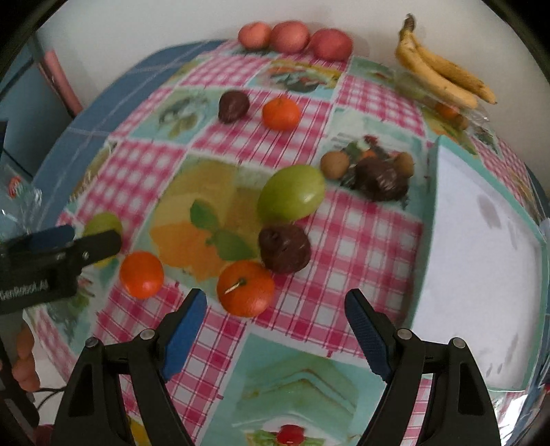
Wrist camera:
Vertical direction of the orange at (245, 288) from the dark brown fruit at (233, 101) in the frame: down
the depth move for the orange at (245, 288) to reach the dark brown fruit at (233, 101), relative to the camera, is farther
